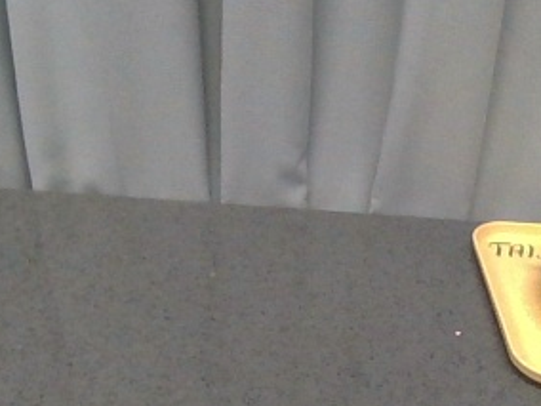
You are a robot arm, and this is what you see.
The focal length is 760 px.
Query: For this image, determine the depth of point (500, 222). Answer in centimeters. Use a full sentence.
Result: The distance from the camera to point (500, 222) is 70.7 centimeters.
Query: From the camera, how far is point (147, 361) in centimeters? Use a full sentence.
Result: The depth at point (147, 361) is 52.8 centimeters.
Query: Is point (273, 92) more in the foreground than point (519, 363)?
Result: nope
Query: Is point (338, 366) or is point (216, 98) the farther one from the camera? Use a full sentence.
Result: Looking at point (338, 366) and point (216, 98), the one further back is point (216, 98).
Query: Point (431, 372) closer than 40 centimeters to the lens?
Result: nope
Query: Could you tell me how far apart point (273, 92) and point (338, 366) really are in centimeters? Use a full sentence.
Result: Point (273, 92) and point (338, 366) sit about 27.0 centimeters from each other.
